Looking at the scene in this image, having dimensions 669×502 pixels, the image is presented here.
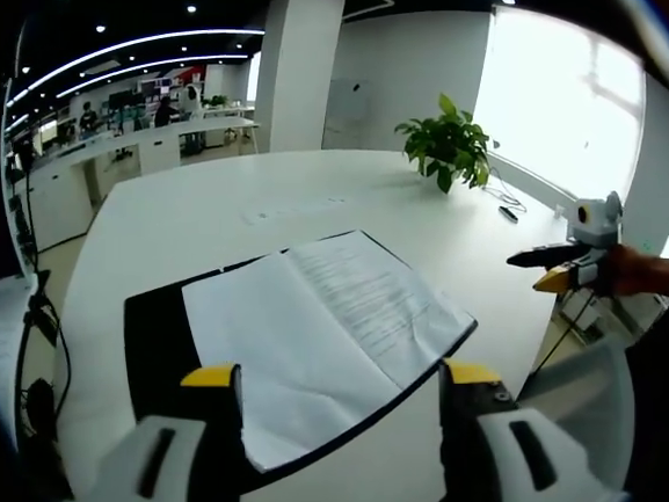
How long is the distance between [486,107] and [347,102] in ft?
6.30

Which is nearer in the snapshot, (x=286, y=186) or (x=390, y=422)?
(x=390, y=422)

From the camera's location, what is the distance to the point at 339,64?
115.11 inches

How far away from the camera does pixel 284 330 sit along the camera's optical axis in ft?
0.97

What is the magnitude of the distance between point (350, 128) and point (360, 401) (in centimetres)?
352.8

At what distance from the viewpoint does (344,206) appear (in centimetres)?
63.0

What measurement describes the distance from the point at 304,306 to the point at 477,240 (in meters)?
0.52

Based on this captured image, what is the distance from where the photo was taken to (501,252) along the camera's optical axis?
55.7 centimetres

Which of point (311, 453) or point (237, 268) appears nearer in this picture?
point (311, 453)

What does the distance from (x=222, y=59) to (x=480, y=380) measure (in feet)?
26.69

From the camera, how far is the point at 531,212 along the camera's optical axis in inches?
38.92

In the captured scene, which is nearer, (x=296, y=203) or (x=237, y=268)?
(x=237, y=268)

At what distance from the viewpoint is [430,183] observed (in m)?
0.95

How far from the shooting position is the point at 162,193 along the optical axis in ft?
1.99

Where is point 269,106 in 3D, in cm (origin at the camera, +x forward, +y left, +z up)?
(237.3, 74.9, 165.6)

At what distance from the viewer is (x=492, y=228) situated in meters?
0.68

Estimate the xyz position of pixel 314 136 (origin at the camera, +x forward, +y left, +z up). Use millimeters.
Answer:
(2882, 257, 1469)

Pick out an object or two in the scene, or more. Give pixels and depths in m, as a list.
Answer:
- folder [314,324]: 0.310 m
